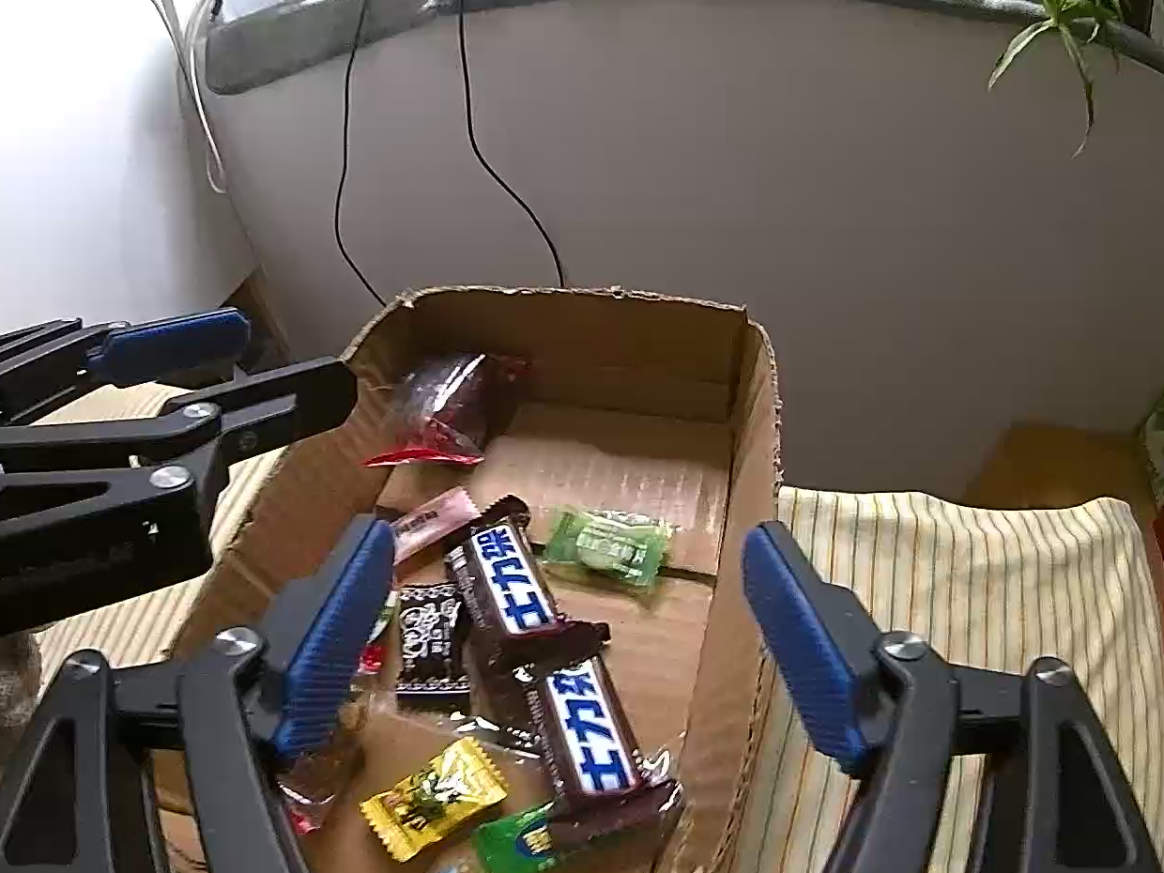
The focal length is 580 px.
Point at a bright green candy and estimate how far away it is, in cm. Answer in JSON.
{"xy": [519, 840], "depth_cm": 13.6}
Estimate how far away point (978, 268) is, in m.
0.422
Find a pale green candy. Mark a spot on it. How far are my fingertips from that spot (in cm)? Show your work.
Where the fingertips would meet: at (568, 535), depth: about 12.9 cm
Pale green candy: at (608, 544), depth: about 21.8 cm
Forward = object depth - fingertip depth = 21.8 - 12.9 = 8.9 cm
Right of the fingertips: about 1.6 cm
Down from the fingertips: about 2.9 cm
Total distance = sqrt(forward^2 + right^2 + down^2) = sqrt(8.9^2 + 1.6^2 + 2.9^2) = 9.5 cm
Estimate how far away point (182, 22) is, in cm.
46.1
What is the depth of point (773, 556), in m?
0.097
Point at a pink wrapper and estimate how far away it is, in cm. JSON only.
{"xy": [435, 521], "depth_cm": 23.5}
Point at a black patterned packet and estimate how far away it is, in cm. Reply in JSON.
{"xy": [430, 643], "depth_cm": 19.3}
